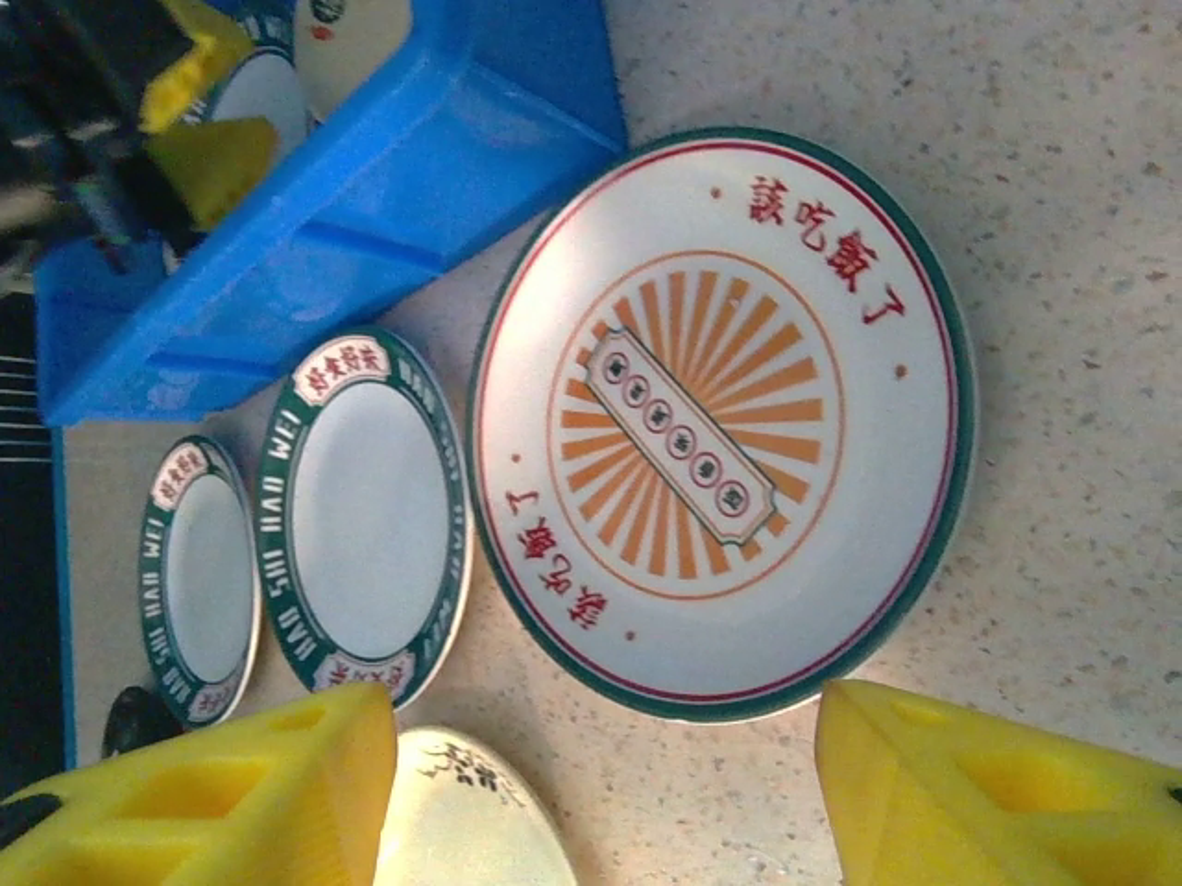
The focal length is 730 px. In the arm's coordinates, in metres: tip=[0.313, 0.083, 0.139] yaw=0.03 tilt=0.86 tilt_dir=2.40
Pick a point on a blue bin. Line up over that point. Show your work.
Blue bin: pixel (490, 115)
Going straight down, the gripper lands at: (890, 621)
Error right in the picture ≈ -0.089 m
Error up in the picture ≈ 0.144 m
Picture right, in the arm's axes = (cos(yaw), sin(yaw)) = (cos(0.03), sin(0.03)) = (1.000, 0.030)
Picture up, in the arm's axes = (-sin(yaw), cos(yaw)) = (-0.030, 1.000)
Move = error right × picture right + error up × picture up = -0.089 × (1.000, 0.030) + 0.144 × (-0.030, 1.000) = (-0.093, 0.141) m
Target = tip + move = (0.313, 0.083) + (-0.093, 0.141) = (0.220, 0.224) m
Distance to move = √((-0.093)² + 0.141²) = 0.169 m
Lined up to begin with (within 0.02 m)? 0.169 ≥ 0.02, so no
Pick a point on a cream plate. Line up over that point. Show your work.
Cream plate: pixel (466, 822)
Going straight down, the gripper lands at: (890, 621)
Error right in the picture ≈ -0.185 m
Error up in the picture ≈ -0.099 m
Picture right, in the arm's axes = (cos(yaw), sin(yaw)) = (cos(0.03), sin(0.03)) = (1.000, 0.030)
Picture up, in the arm's axes = (-sin(yaw), cos(yaw)) = (-0.030, 1.000)
Move = error right × picture right + error up × picture up = -0.185 × (1.000, 0.030) + (-0.099) × (-0.030, 1.000) = (-0.182, -0.105) m
Target = tip + move = (0.313, 0.083) + (-0.182, -0.105) = (0.131, -0.022) m
Distance to move = √((-0.182)² + (-0.105)²) = 0.210 m
Lined up to begin with (within 0.02 m)? 0.210 ≥ 0.02, so no
